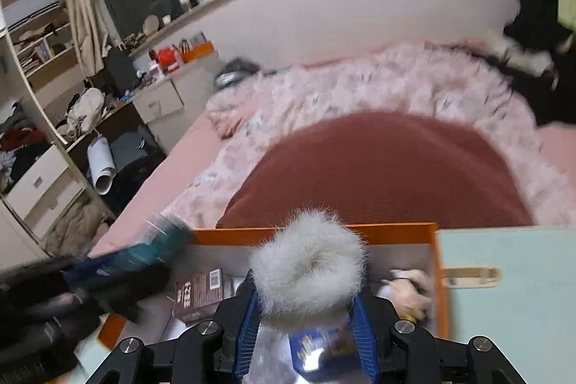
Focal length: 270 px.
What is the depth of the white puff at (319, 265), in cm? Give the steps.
Real size ≈ 5.1 cm
Opposite edges: (254, 279), (364, 257)
Size in the image = sqrt((364 - 254)^2 + (279 - 257)^2) = 112 px
Depth = focal length * real size / size in the image = 270 * 5.1 / 112 = 12.3 cm
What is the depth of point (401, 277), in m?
0.166
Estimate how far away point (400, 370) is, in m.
0.063
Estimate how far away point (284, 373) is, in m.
0.165
